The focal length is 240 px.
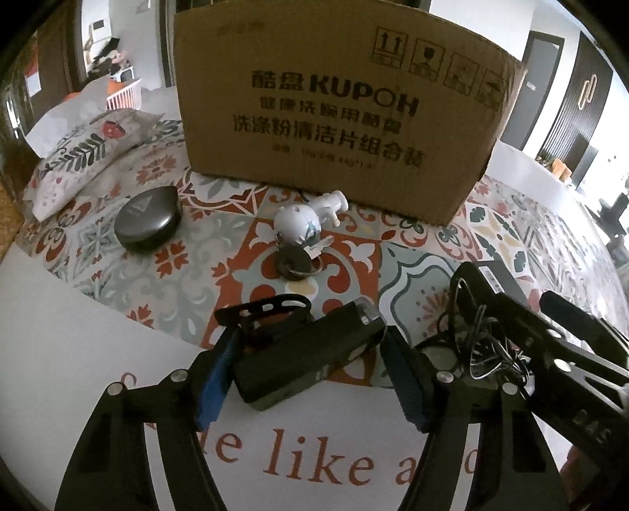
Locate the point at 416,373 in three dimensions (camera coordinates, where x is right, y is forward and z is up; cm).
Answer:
(3.8, 7.6, -3.8)

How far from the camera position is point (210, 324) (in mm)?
124

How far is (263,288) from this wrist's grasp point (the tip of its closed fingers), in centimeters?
3.7

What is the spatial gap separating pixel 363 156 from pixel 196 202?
135 mm

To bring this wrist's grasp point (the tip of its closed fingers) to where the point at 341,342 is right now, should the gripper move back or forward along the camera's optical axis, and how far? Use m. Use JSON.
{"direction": "back", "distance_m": 0.032}

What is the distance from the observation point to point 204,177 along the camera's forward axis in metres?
0.197

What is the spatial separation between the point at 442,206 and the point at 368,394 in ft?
0.466

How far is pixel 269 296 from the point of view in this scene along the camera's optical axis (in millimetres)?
137

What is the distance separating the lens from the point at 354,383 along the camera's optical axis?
113 millimetres

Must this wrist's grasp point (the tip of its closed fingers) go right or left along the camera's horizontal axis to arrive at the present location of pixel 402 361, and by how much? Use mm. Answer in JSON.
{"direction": "right", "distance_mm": 36}

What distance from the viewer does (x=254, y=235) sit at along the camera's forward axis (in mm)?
162

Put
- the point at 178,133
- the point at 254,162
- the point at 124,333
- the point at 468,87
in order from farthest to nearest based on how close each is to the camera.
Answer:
the point at 178,133 > the point at 254,162 > the point at 124,333 > the point at 468,87

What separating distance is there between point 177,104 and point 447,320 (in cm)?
53.9

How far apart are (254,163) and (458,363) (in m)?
0.201

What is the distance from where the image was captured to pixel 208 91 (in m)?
0.124

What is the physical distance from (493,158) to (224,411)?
1.705 feet

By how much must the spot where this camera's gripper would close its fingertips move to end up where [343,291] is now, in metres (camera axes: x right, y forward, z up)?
(0.019, 0.013, 0.021)

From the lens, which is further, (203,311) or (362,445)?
(203,311)

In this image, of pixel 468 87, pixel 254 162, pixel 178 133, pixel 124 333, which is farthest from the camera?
pixel 178 133

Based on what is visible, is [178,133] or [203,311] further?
[178,133]

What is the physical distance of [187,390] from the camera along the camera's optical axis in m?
0.067

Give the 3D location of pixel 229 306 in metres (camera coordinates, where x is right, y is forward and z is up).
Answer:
(-0.047, 0.131, -0.022)

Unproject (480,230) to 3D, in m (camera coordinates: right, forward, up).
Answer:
(0.164, 0.192, 0.036)

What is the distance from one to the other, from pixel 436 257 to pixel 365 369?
0.102 m

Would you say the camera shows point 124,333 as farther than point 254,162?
No

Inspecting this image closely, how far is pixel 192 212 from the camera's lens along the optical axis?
17.1 centimetres

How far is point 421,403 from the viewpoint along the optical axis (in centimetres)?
6.5
